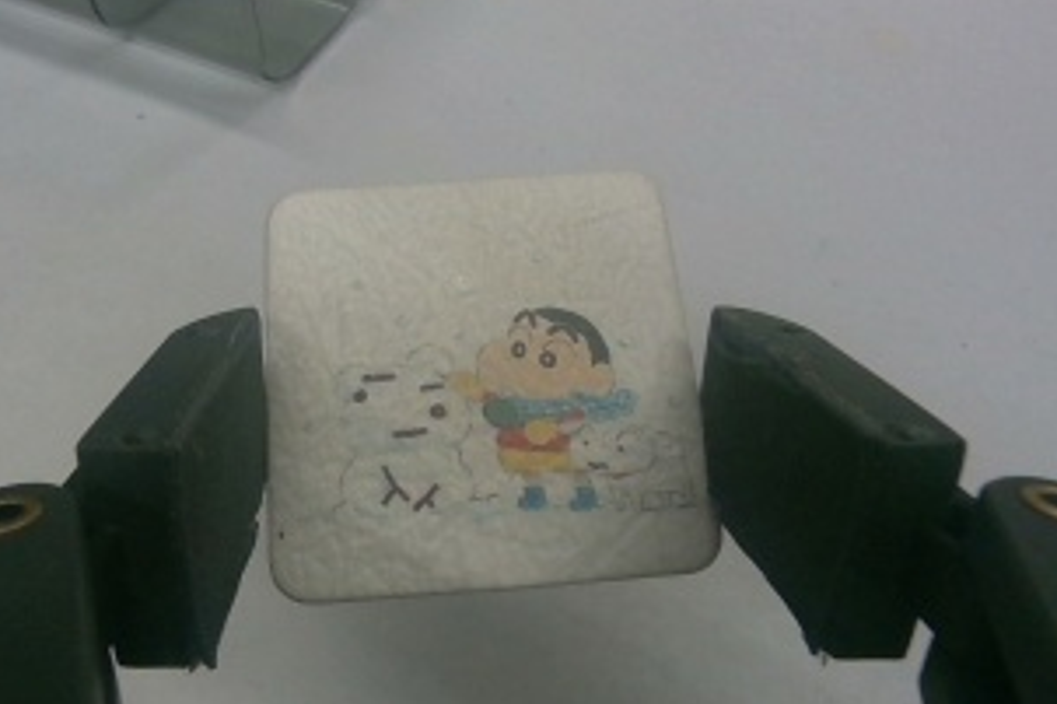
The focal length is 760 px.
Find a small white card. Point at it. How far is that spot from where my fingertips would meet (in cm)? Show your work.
Where the fingertips would meet: at (489, 415), depth ≈ 11.2 cm
Small white card: at (484, 383), depth ≈ 8.9 cm
Forward = object depth - fingertip depth = 8.9 - 11.2 = -2.3 cm
Right of the fingertips ≈ -0.2 cm
Down from the fingertips ≈ -0.5 cm
Total distance = √(forward² + right² + down²) = √((-2.3)² + (-0.2)² + (-0.5)²) = 2.4 cm
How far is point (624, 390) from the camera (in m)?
0.089
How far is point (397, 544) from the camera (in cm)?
8.5
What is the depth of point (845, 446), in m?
0.070
